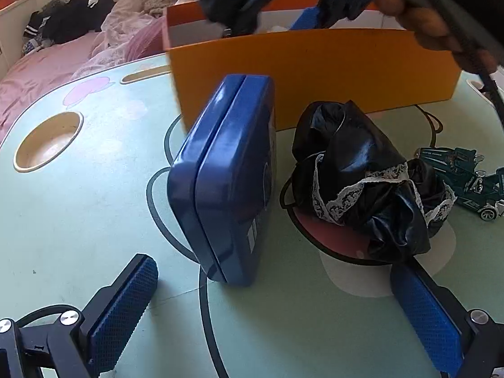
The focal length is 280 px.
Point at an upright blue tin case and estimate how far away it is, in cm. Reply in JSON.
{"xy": [229, 175], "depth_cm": 6.9}
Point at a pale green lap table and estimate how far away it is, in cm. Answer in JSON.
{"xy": [62, 238], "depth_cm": 11.9}
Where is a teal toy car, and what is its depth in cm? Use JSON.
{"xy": [472, 177], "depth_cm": 12.9}
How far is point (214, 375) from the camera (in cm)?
8.4
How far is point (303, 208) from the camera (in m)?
0.137
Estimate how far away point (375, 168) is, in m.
0.102
